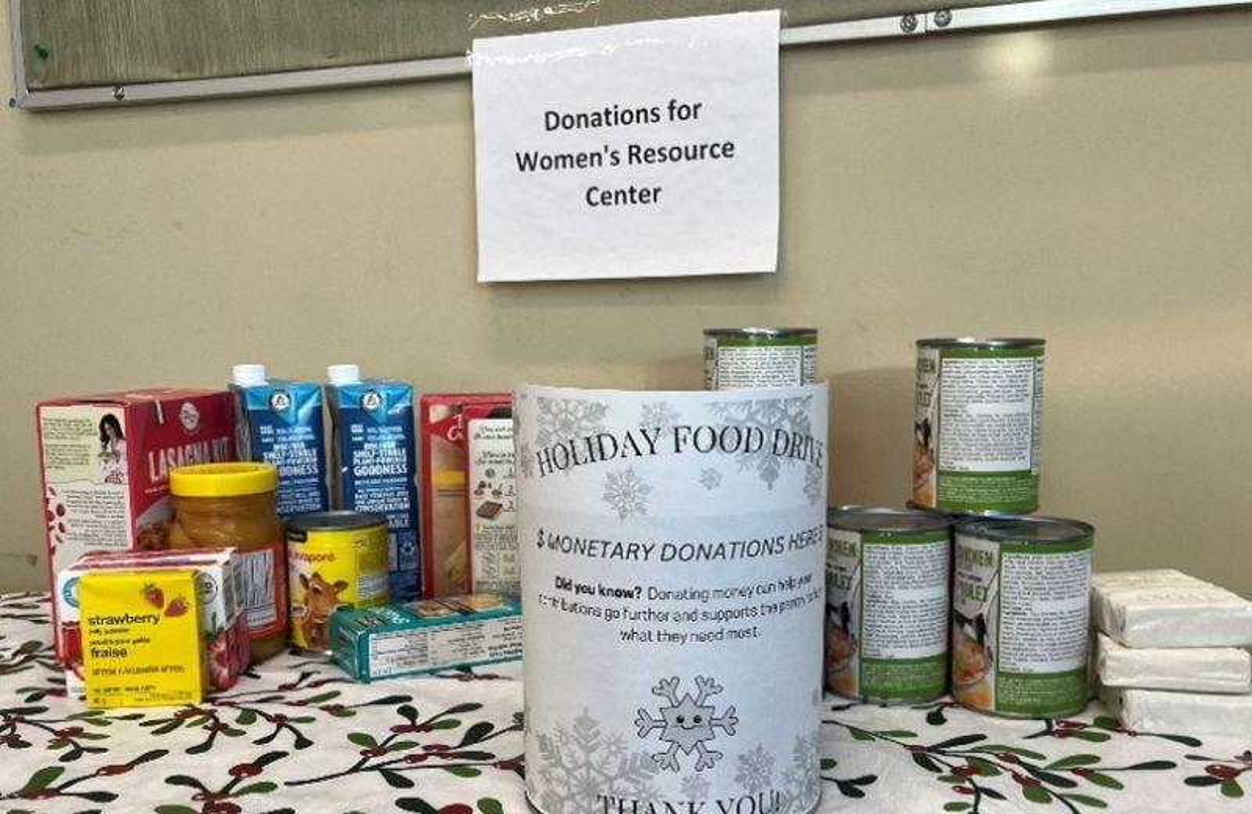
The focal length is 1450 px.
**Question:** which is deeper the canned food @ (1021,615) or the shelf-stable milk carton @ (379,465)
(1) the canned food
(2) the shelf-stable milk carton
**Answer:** 2

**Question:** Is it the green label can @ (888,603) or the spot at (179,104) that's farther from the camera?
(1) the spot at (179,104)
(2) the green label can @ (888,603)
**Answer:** 1

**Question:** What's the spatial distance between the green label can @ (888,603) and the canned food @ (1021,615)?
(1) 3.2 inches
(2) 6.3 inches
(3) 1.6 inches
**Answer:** 1

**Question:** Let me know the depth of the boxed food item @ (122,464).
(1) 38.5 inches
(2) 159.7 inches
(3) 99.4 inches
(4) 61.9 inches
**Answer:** 1

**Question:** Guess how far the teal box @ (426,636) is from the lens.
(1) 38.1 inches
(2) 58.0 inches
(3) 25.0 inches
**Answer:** 1

